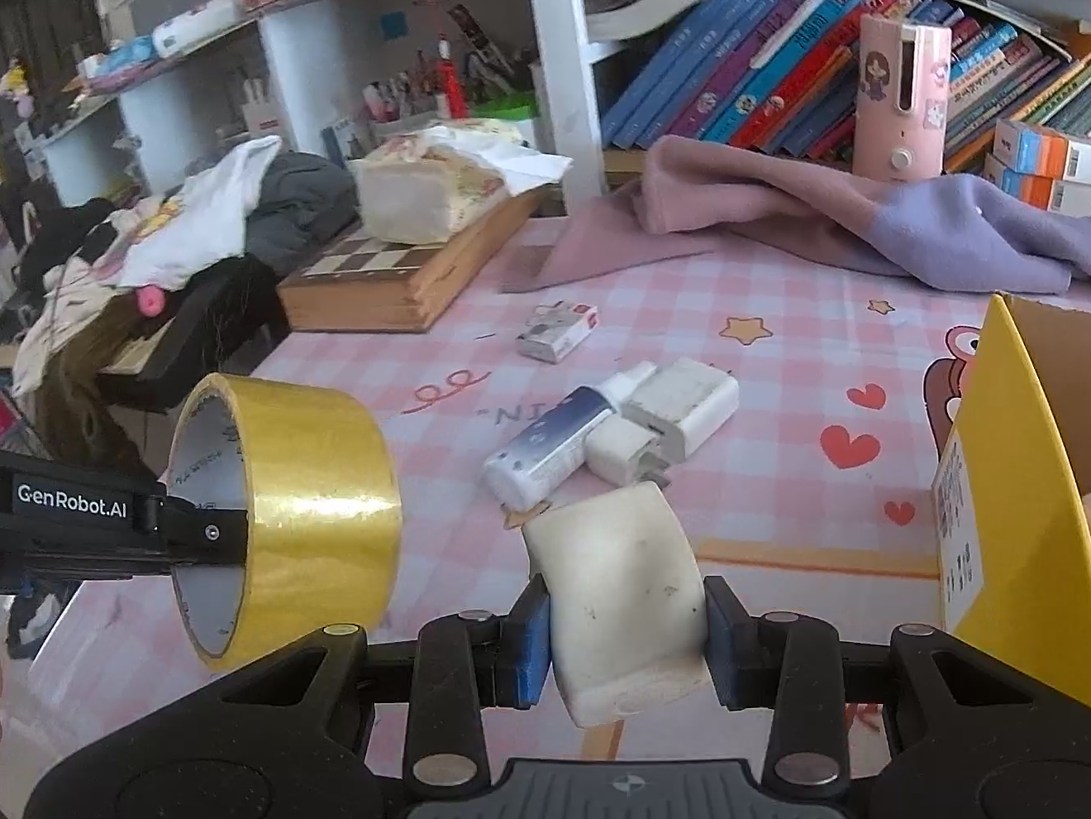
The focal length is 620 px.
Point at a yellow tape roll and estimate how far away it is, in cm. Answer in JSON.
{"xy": [298, 457], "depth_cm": 14.9}
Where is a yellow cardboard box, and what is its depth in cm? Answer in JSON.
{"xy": [1074, 405], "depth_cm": 22.8}
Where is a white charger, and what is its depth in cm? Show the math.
Position in the image: (684, 402)
Opposite edges: (655, 373), (713, 434)
Span in pixels = sqrt((713 - 655)**2 + (434 - 373)**2) = 84 px
Real span ~ 4.6 cm
Distance from the camera = focal length * real span / span in pixels = 620 * 4.6 / 84 = 34.0 cm
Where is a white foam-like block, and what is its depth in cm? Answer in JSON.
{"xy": [615, 558], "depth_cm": 13.0}
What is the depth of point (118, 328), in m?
0.51
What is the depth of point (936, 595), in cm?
24.9
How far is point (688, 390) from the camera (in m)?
0.33
